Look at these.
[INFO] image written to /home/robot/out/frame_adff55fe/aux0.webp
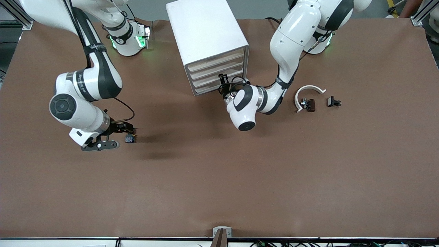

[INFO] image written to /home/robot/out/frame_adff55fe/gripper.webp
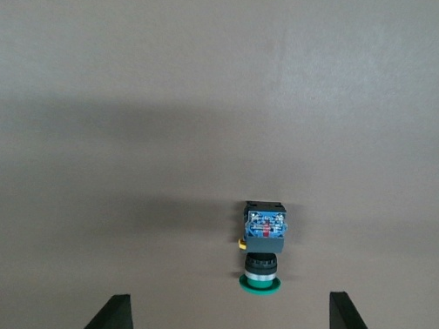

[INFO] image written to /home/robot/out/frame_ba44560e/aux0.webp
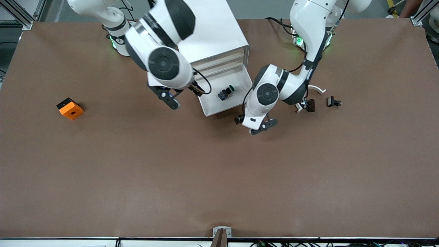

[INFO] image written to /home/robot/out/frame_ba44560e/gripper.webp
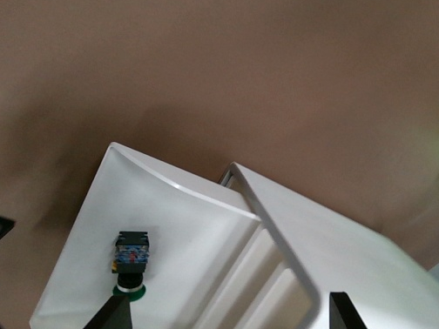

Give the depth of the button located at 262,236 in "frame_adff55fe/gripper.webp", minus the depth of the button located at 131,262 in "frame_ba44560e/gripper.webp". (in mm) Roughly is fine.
-105mm
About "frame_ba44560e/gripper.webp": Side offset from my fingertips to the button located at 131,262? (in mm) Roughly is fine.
left by 127mm
